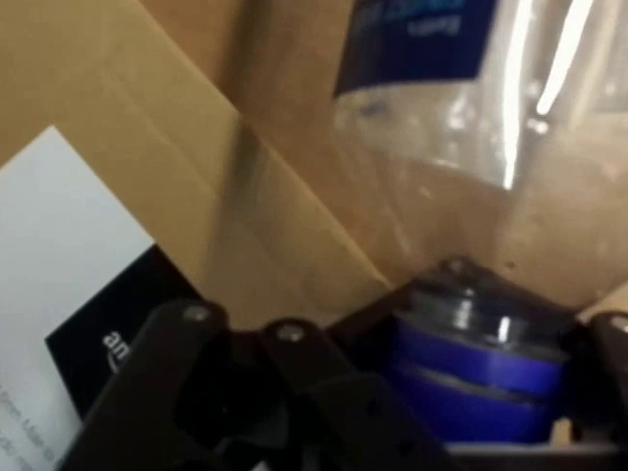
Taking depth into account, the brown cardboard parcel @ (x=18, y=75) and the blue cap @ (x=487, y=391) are 12.6 centimeters apart.
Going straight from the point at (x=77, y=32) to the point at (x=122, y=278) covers 5.9 centimeters.
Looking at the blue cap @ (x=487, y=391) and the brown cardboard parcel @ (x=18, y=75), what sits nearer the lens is the blue cap.
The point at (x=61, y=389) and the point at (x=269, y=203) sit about 6.6 centimeters from each other.
